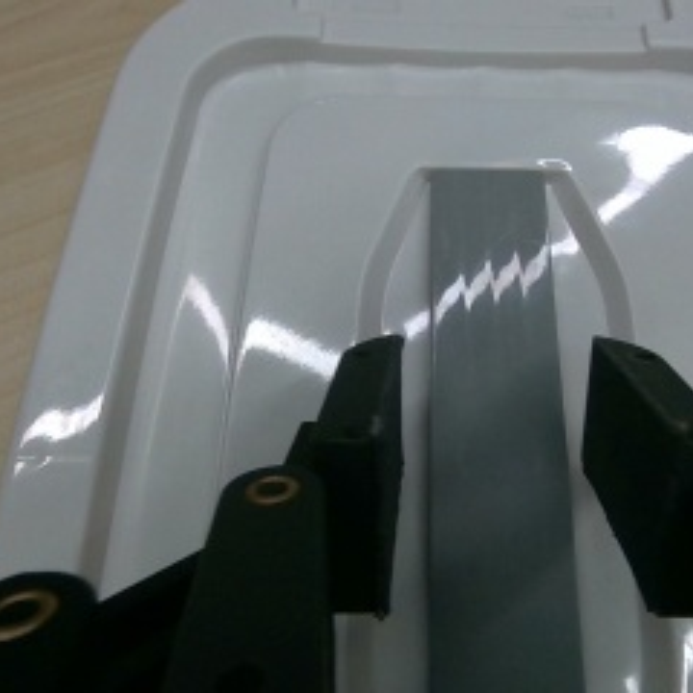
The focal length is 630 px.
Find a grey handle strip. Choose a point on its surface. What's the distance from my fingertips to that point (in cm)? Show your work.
Where the fingertips would meet: at (498, 382), depth: about 11.2 cm
Grey handle strip: at (503, 581), depth: about 9.3 cm
Forward = object depth - fingertip depth = 9.3 - 11.2 = -1.9 cm
Right of the fingertips: about -0.1 cm
Down from the fingertips: about 2.9 cm
Total distance = sqrt(forward^2 + right^2 + down^2) = sqrt((-1.9)^2 + (-0.1)^2 + 2.9^2) = 3.5 cm
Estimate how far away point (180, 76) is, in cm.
15.4
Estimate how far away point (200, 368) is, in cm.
12.6
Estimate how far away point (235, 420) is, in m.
0.122
